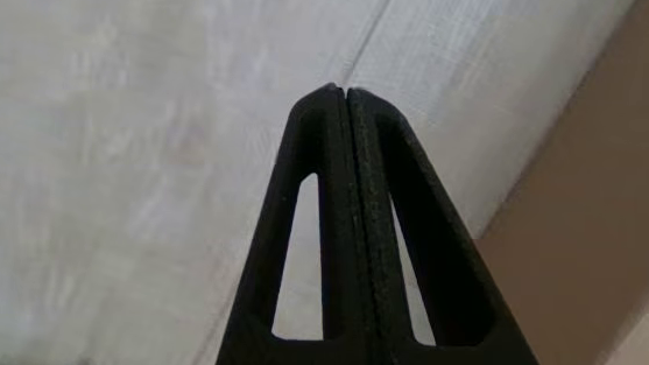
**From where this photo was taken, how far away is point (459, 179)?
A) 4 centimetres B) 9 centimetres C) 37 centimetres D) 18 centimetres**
C)

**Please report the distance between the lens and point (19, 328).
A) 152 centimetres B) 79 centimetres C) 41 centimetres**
C)

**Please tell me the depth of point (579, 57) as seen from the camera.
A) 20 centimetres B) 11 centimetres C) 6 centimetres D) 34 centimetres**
D)

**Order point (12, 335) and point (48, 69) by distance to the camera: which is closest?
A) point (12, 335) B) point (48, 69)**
B)

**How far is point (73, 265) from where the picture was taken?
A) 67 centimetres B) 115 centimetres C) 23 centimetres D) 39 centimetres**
D)

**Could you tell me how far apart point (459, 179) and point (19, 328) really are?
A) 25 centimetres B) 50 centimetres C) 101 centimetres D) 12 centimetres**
A)

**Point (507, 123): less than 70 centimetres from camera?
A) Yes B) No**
A)

